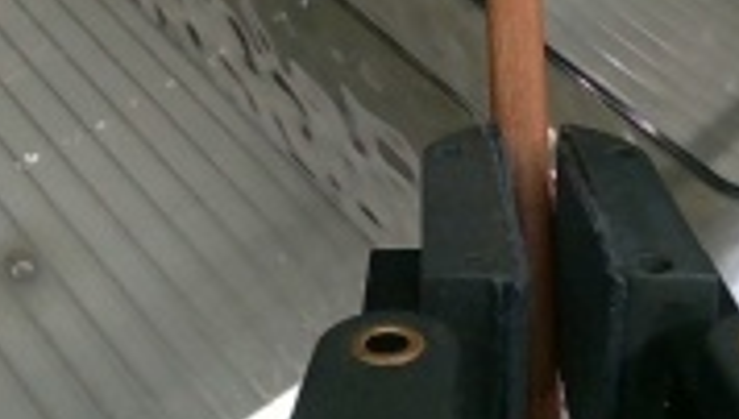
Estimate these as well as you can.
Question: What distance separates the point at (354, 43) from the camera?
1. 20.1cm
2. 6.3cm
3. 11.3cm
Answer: 1

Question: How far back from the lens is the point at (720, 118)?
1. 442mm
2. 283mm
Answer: 2

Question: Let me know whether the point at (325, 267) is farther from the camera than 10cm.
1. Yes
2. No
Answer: 1

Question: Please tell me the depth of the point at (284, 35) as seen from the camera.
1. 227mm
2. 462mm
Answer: 1

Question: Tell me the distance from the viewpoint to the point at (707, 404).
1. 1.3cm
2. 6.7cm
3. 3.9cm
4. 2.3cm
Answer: 2

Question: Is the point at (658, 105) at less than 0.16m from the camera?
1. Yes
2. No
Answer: 2

